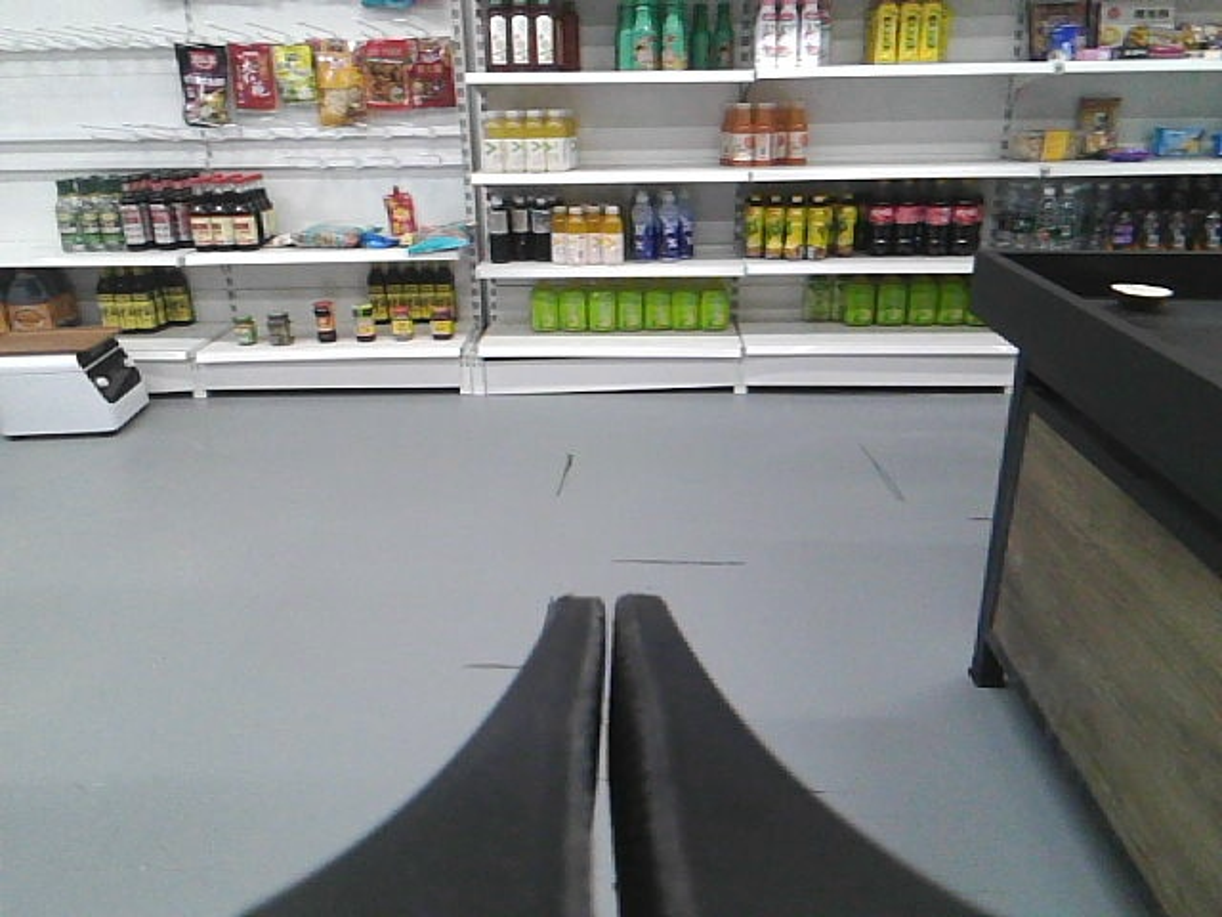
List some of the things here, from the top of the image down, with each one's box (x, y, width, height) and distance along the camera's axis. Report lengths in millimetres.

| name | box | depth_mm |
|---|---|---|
| green bottle | [689, 0, 23, 71] | 3122 |
| green bottle | [710, 2, 25, 67] | 3146 |
| snack bag | [363, 38, 53, 71] | 3212 |
| snack bag | [411, 38, 45, 71] | 3225 |
| snack bag | [311, 38, 56, 88] | 3217 |
| snack bag | [176, 44, 55, 82] | 3217 |
| snack bag | [227, 44, 52, 67] | 3228 |
| snack bag | [273, 44, 44, 61] | 3223 |
| yellow bottle | [542, 109, 29, 63] | 2990 |
| green bottle | [876, 275, 33, 52] | 3277 |
| green bottle | [907, 275, 32, 52] | 3268 |
| green bottle | [842, 277, 34, 50] | 3288 |
| green bottle | [531, 285, 28, 47] | 3302 |
| small glass jar | [353, 304, 23, 38] | 3263 |
| small glass jar | [267, 311, 27, 35] | 3236 |
| small glass jar | [233, 315, 25, 31] | 3291 |

